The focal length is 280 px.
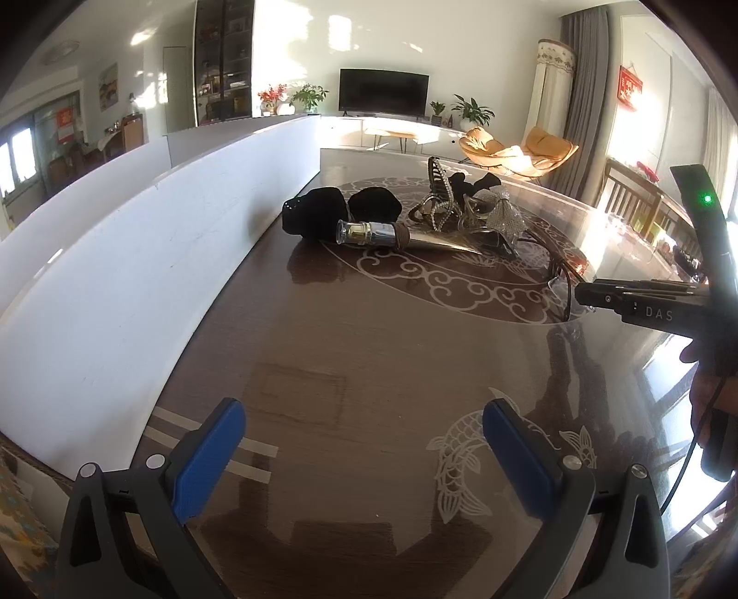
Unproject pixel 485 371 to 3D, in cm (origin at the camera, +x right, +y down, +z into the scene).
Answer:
(7.6, 3.2, 16.0)

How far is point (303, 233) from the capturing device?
228 mm

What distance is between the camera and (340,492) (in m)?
0.109

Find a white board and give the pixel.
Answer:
[139,258]

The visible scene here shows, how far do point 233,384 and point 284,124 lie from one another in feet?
0.853

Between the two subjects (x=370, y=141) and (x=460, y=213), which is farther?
(x=370, y=141)

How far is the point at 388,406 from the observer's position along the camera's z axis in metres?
0.142

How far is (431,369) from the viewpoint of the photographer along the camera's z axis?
160mm

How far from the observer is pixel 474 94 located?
2.027 m

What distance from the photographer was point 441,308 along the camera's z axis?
7.77 inches

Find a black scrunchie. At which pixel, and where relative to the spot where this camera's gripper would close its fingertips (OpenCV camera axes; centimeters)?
(318, 217), offset (-3.4, -11.9, 9.0)

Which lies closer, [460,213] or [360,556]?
[360,556]

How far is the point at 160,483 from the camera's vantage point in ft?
0.172

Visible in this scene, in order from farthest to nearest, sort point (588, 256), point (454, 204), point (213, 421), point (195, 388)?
point (588, 256), point (454, 204), point (195, 388), point (213, 421)

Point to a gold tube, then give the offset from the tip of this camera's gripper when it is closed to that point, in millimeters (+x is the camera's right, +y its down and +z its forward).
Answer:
(401,236), offset (34, -104, 99)

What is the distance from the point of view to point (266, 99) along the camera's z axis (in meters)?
2.328

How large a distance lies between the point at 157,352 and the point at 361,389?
0.117 meters

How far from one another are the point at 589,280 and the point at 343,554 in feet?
1.153

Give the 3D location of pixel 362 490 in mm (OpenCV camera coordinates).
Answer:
(1, 76, 110)

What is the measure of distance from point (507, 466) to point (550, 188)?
3049mm

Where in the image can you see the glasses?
(561, 281)
